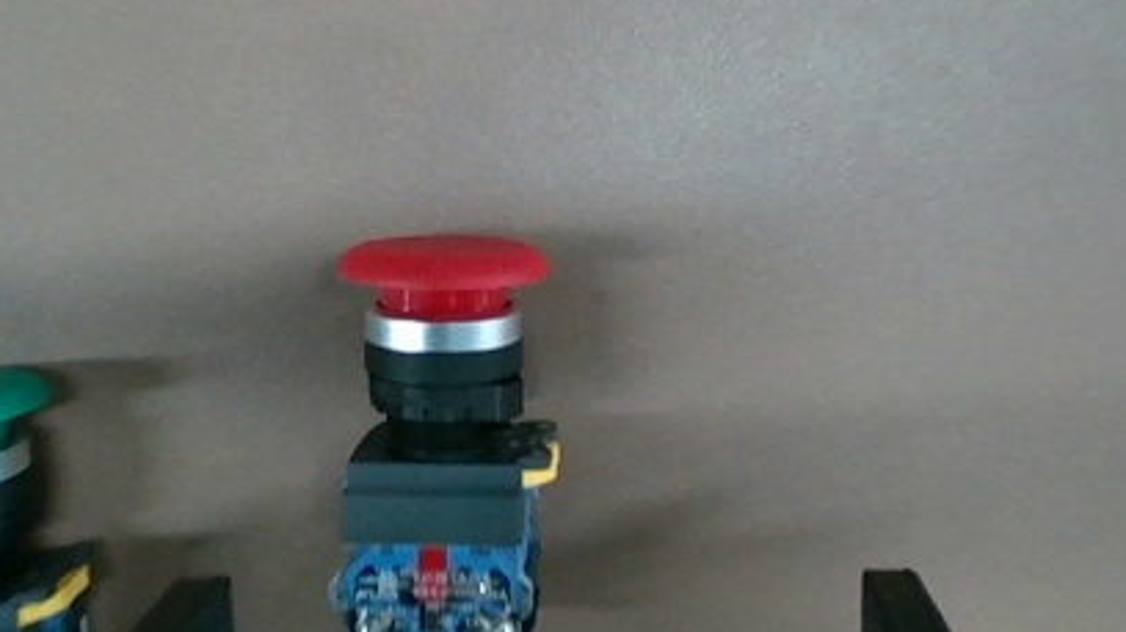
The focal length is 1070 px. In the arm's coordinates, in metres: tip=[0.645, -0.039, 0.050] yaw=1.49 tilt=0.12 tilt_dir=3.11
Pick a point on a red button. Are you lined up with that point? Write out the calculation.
Red button: at (431, 277)
Where the gripper would land: (566, 492)
Gap right in the picture ≈ -0.022 m
Gap up in the picture ≈ 0.047 m
Picture right, in the arm's axes = (cos(yaw), sin(yaw)) = (cos(1.49), sin(1.49)) = (0.081, 0.997)
Picture up, in the arm's axes = (-sin(yaw), cos(yaw)) = (-0.997, 0.081)
Move = gap right × picture right + gap up × picture up = -0.022 × (0.081, 0.997) + 0.047 × (-0.997, 0.081) = (-0.049, -0.018) m
Target = tip + move = (0.645, -0.039) + (-0.049, -0.018) = (0.596, -0.057) m
Length of the move = √((-0.049)² + (-0.018)²) = 0.052 m
Lined up (within 0.02 m)? 0.052 ≥ 0.02, so no
